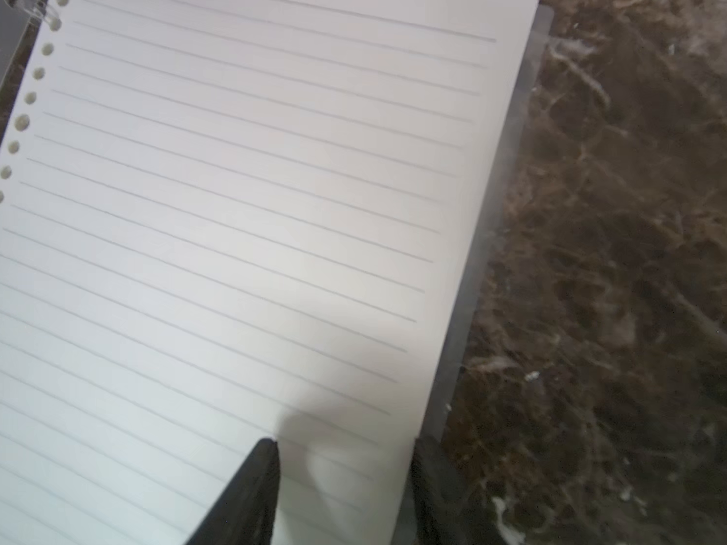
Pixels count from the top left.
1. What is the distance between the camera and the point at [466, 535]?
around 63mm
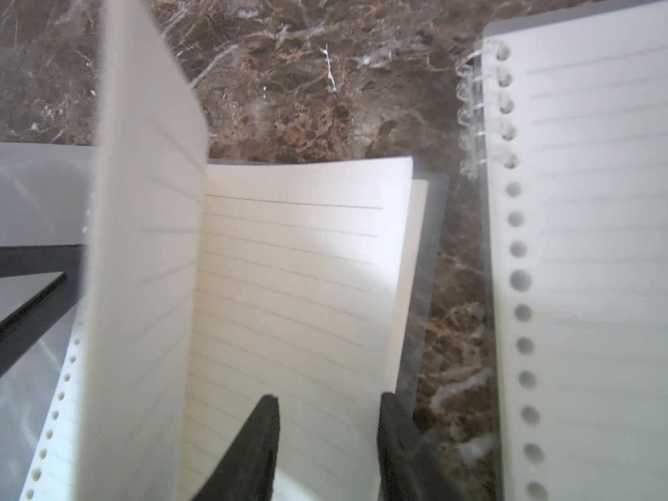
2. What is the distance between the camera and the point at [426, 139]?
around 115mm
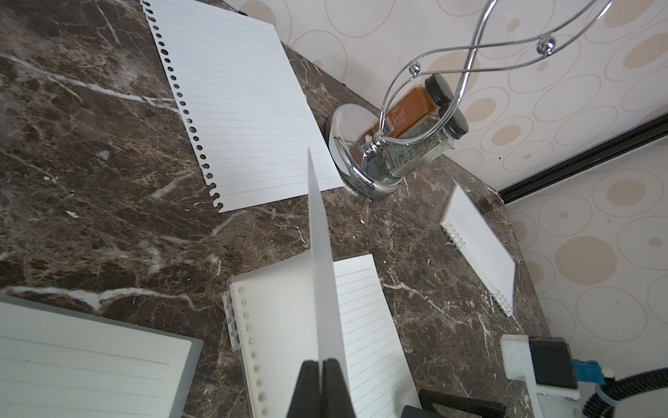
3. What is the distance between the camera and the point at [493, 257]?
around 557mm
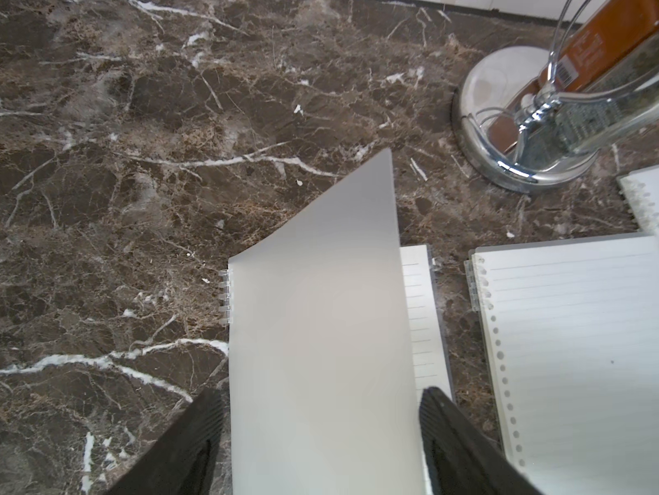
4. What is the distance between the camera and the point at [553, 364]?
around 243mm
